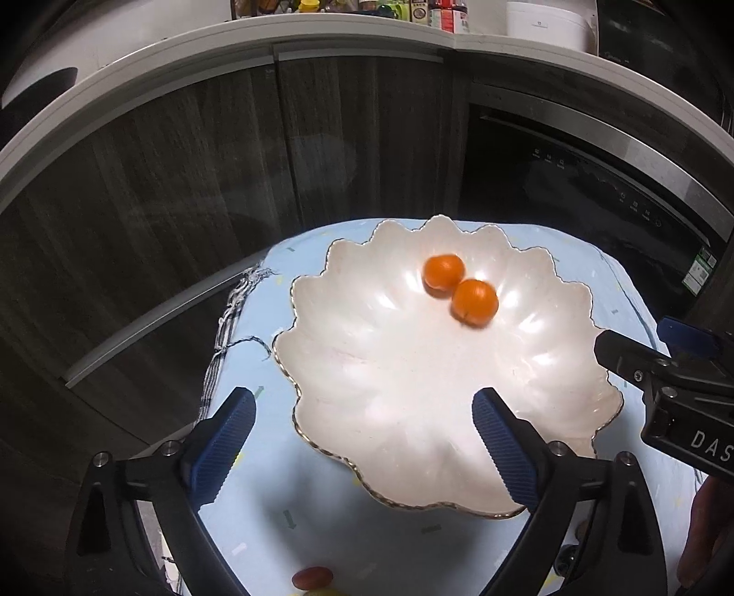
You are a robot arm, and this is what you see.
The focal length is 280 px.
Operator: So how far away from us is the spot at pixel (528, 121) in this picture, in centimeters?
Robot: 38 cm
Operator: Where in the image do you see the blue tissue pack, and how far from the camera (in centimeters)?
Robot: I can't tell, because I don't see any blue tissue pack.
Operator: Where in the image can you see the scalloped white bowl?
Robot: (321, 367)
